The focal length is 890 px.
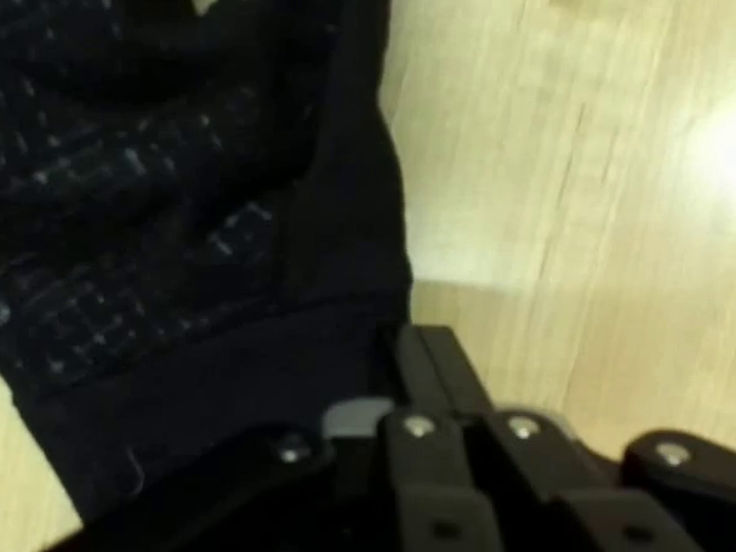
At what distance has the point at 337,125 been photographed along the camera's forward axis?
0.573 feet

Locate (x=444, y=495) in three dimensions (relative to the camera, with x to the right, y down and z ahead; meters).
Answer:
(0.009, 0.025, 0.104)

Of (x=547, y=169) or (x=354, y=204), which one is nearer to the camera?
(x=354, y=204)

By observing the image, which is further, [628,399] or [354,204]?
[628,399]

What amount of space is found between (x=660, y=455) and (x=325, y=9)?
103 mm

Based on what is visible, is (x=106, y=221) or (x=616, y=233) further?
(x=616, y=233)

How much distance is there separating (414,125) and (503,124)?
19 millimetres

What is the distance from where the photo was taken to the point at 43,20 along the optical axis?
6.14 inches

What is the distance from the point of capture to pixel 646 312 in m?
0.21

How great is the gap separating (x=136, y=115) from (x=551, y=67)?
0.293ft

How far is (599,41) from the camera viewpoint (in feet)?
0.65

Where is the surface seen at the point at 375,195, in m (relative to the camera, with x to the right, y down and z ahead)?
(0.001, -0.016, 0.181)

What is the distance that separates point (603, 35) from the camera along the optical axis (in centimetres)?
19.7

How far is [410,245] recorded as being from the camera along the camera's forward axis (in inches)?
7.79

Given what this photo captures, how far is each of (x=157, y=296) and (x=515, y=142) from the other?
8.4 cm

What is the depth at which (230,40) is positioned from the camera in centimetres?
16.7

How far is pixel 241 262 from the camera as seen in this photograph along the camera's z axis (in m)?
0.17
